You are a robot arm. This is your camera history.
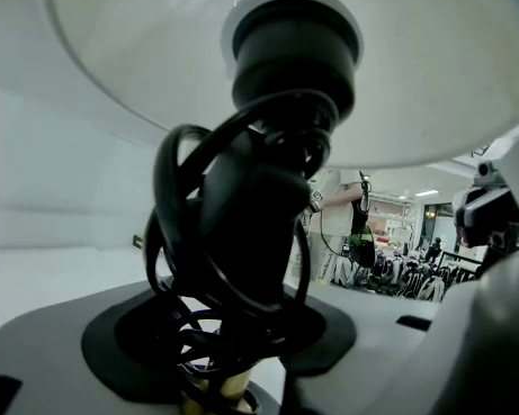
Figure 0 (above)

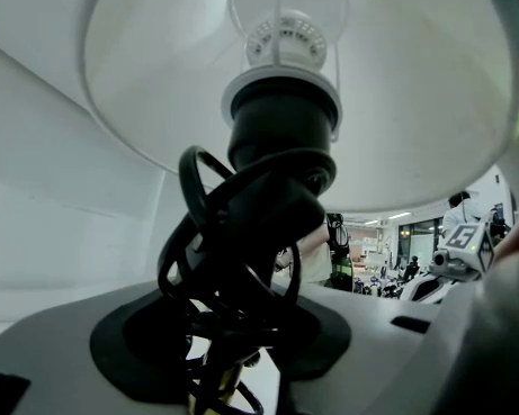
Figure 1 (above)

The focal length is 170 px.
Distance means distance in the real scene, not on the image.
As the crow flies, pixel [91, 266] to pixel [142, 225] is 20.9 cm.
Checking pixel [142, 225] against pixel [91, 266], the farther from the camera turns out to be pixel [142, 225].
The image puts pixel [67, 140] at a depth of 20.7 cm.
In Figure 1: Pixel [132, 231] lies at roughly 42.6 cm from the camera.
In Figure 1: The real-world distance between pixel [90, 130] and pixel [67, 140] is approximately 6.8 cm.
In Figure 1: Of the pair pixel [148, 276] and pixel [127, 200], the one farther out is pixel [148, 276].
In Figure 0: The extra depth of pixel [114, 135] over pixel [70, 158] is 8.6 cm.
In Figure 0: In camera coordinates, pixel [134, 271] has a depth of 24.7 cm.
